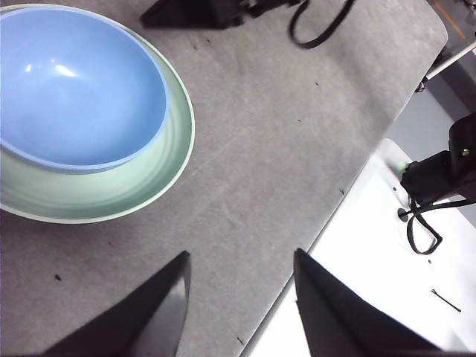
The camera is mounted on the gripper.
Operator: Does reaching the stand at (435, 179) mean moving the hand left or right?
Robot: right
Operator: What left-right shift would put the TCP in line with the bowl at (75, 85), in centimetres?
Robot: left 14.0
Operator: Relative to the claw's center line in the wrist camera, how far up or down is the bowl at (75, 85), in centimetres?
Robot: up 4.5
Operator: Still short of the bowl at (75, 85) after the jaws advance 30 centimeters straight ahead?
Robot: no
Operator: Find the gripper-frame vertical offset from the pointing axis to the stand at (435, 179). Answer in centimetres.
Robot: down 8.7
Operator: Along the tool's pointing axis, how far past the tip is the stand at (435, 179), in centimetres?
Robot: 31.5
